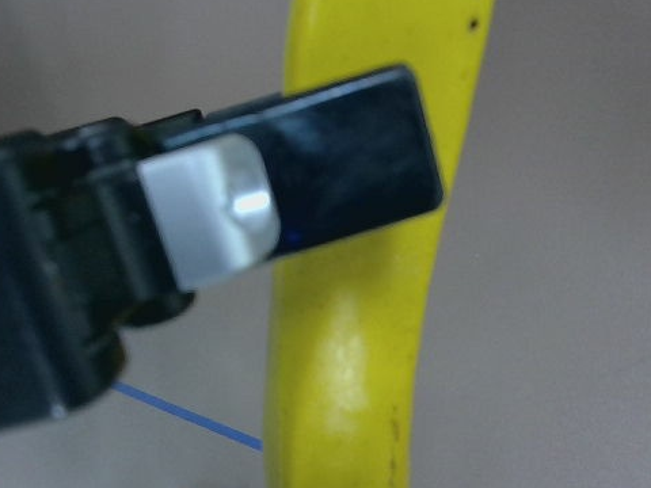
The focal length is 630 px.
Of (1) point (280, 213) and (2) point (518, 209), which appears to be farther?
(2) point (518, 209)

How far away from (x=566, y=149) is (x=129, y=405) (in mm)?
391

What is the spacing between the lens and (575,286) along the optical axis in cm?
35.1

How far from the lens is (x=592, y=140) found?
32.3 centimetres

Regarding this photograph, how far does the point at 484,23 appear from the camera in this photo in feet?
0.380

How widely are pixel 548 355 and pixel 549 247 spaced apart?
0.066m

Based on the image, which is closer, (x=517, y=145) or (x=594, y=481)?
(x=517, y=145)

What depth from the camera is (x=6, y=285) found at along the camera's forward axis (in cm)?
7.6

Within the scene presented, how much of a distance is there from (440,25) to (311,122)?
4.0cm

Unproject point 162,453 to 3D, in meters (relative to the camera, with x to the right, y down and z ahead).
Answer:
(-0.137, 0.175, 0.523)

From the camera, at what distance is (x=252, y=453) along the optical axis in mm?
483

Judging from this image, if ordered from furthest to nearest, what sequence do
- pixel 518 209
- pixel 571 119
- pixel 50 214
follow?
pixel 518 209, pixel 571 119, pixel 50 214

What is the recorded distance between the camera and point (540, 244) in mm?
351

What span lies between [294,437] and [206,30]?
1.026ft

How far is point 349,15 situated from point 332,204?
0.041 meters

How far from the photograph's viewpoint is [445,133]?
0.388ft

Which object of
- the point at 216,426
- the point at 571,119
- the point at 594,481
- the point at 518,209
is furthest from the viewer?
the point at 216,426

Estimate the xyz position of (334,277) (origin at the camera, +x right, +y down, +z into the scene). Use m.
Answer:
(0.002, 0.006, 0.123)

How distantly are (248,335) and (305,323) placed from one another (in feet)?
1.084

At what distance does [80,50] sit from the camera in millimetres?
422

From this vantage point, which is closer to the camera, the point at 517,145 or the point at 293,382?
the point at 293,382

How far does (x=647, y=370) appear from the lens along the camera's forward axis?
353 millimetres

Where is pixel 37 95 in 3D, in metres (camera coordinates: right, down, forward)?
(-0.215, -0.111, 0.450)
